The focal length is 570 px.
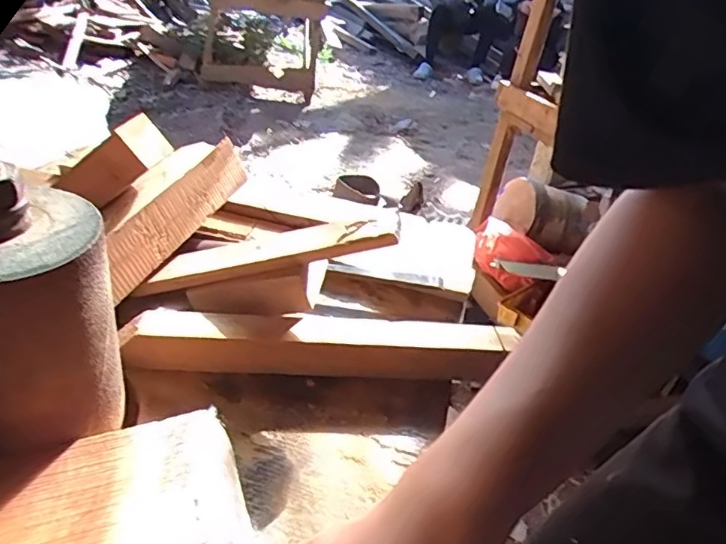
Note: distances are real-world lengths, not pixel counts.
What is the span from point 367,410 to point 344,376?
0.03 m

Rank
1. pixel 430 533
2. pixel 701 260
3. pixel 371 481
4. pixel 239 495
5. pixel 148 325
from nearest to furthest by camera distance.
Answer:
pixel 430 533 → pixel 701 260 → pixel 239 495 → pixel 371 481 → pixel 148 325

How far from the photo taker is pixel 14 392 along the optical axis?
0.28 metres

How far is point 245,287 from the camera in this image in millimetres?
439

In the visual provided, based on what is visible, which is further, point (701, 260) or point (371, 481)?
point (371, 481)

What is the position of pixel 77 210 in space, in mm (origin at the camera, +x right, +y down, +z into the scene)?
(-162, -35, 312)

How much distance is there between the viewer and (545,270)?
1576 mm

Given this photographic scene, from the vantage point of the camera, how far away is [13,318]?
263 millimetres

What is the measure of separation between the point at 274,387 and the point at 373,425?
78mm

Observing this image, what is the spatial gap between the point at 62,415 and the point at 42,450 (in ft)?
0.08

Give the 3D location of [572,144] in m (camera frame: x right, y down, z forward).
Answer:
(0.097, -0.059, 0.272)

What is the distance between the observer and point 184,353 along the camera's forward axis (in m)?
0.41

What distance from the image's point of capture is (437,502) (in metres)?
0.18

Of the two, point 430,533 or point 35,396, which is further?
point 35,396

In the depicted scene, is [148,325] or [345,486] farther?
[148,325]

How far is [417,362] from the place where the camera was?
1.423 feet

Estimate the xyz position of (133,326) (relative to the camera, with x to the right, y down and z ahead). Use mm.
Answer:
(-166, 40, 401)

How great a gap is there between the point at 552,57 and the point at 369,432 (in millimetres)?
1444

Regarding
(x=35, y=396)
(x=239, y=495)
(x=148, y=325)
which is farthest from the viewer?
(x=148, y=325)

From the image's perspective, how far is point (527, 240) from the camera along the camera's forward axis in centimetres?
165.6

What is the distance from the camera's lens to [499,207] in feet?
5.97

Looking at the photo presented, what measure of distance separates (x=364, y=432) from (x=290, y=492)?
71 millimetres

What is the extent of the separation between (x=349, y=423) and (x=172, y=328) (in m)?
0.14
